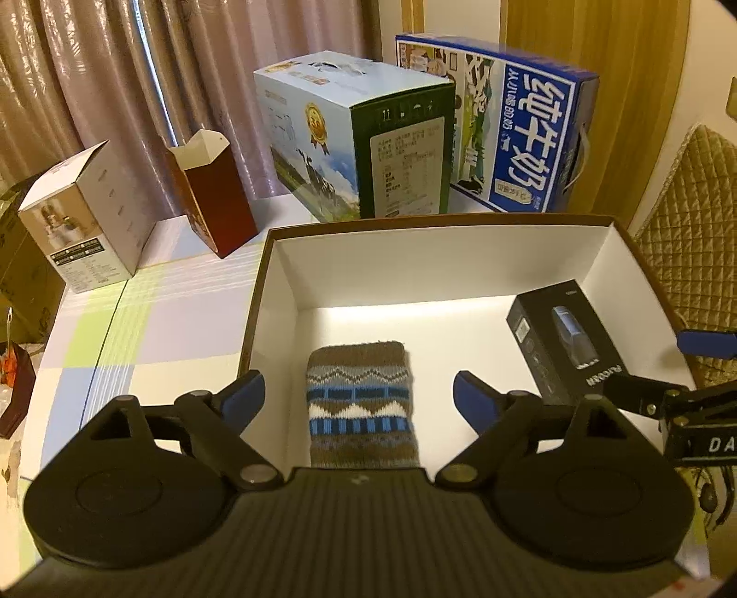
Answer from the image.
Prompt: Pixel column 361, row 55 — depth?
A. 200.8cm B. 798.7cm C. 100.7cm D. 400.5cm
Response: C

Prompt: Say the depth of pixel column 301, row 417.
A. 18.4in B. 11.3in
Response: B

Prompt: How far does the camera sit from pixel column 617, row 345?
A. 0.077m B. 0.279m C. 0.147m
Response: B

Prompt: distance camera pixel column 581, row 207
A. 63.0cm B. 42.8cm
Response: A

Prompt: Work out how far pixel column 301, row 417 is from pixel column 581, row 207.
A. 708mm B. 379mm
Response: A

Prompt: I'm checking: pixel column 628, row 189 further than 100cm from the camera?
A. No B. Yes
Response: A

